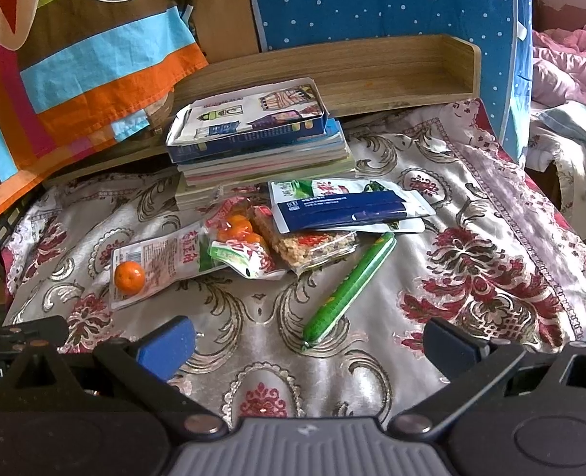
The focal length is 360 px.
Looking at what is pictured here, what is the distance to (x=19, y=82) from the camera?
0.33 m

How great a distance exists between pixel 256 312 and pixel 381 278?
0.12 m

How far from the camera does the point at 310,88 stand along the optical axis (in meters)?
0.49

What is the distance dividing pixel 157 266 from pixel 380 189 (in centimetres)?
27.0

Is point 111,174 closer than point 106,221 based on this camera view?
No

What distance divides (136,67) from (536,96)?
1.58 m

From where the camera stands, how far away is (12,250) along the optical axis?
408 mm

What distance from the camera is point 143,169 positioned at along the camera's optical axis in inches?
21.64

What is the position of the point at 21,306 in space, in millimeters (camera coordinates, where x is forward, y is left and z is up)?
(362, 356, -90)

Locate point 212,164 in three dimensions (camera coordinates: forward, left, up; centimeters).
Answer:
(43.7, 10.2, 9.3)

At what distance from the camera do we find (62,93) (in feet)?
1.16

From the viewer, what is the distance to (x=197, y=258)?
0.36 meters

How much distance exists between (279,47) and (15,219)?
50.5cm

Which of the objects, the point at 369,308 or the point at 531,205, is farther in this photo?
the point at 531,205

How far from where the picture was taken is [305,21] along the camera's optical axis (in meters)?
0.48

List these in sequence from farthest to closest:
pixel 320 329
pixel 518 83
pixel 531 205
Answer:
pixel 518 83, pixel 531 205, pixel 320 329

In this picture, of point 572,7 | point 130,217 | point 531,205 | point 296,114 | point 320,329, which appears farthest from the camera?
point 572,7

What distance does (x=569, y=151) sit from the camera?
0.93 m

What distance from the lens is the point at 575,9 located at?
1.61m

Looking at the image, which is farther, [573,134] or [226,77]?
[573,134]

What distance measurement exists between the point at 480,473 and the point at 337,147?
0.42 meters

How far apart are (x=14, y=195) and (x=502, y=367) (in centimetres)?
55.2

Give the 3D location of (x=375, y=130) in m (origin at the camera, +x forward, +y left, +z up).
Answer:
(0.533, -0.129, 0.169)
